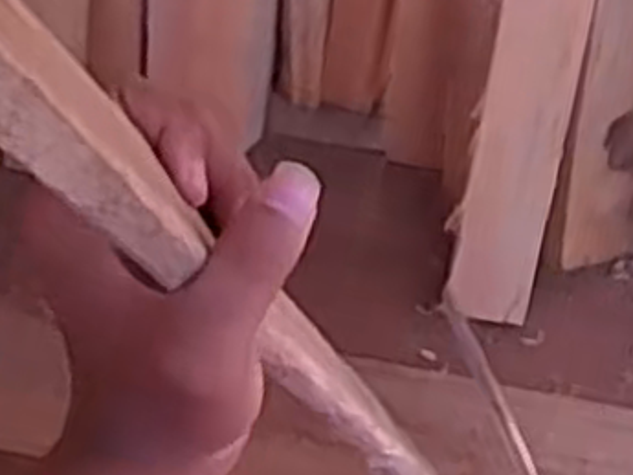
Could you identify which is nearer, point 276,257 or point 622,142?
point 276,257

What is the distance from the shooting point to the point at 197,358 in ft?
1.120

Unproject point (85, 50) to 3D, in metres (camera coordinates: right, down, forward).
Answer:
(-0.162, -0.131, 0.892)

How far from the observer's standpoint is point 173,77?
0.954m

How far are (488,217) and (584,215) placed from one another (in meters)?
0.076

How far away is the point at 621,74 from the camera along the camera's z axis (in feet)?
2.743

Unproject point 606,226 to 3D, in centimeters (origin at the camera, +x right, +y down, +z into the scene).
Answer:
(20.3, -0.8, 89.2)

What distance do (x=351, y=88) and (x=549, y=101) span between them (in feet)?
0.705

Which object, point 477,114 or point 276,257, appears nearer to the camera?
point 276,257

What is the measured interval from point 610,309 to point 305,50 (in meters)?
0.301

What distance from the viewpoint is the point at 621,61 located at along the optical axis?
829 millimetres

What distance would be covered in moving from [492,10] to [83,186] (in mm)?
550

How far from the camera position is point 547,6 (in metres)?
0.788

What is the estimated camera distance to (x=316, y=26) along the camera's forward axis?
961 millimetres

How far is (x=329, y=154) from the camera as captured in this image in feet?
3.249

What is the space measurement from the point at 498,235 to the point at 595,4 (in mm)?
164

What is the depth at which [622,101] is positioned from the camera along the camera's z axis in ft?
2.782

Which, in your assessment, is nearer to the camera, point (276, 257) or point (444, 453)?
point (276, 257)

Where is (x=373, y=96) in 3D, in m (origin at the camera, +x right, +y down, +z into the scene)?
(0.044, -0.110, 0.988)

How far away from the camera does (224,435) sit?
0.374 meters

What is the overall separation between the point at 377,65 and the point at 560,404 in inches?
11.86
